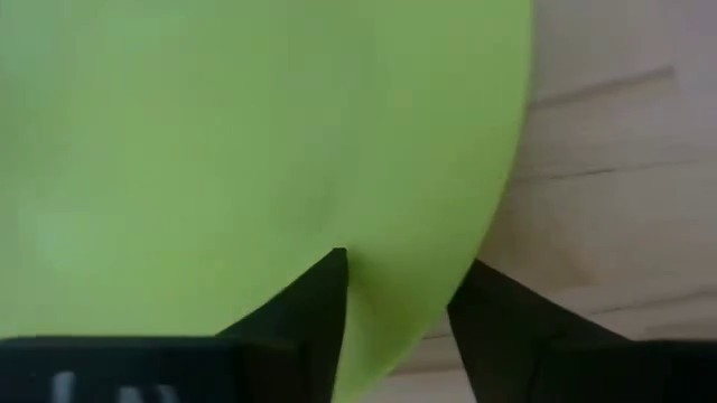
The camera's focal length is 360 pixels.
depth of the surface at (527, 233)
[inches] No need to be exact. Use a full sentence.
In this image, the depth of the surface at (527, 233) is roughly 4 in.

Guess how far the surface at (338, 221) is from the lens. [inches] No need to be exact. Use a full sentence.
Along the camera's viewing axis, the surface at (338, 221) is 4 in out.

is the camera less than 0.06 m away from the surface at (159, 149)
Nope.

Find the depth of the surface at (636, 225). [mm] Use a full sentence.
From the lens, the surface at (636, 225) is about 91 mm away.

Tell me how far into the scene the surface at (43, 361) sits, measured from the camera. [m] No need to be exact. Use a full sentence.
The depth of the surface at (43, 361) is 0.03 m.

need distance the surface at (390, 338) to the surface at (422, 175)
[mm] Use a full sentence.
The distance of the surface at (390, 338) from the surface at (422, 175) is about 45 mm.

